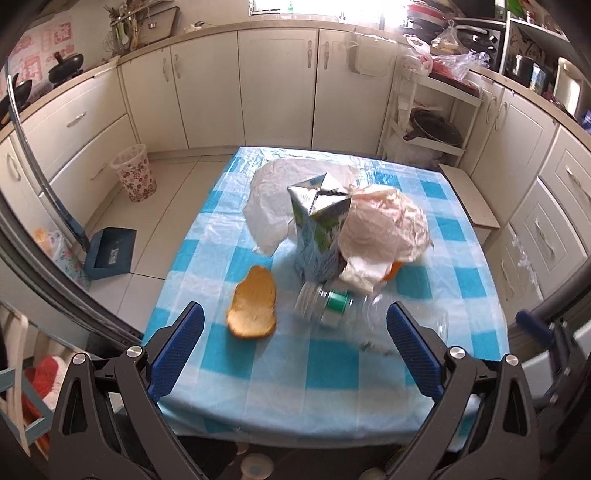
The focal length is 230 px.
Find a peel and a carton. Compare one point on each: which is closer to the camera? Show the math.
Peel: at (253, 308), depth ≈ 24.1 cm
Carton: at (318, 225), depth ≈ 18.6 cm
Depths: 18.6 < 24.1
Closer: carton
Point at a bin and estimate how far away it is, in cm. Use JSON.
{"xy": [135, 172], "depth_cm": 87.8}
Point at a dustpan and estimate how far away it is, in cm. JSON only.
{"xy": [109, 253], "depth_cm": 76.2}
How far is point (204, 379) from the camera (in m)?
0.189
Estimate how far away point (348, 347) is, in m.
0.222
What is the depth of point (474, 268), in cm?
28.4
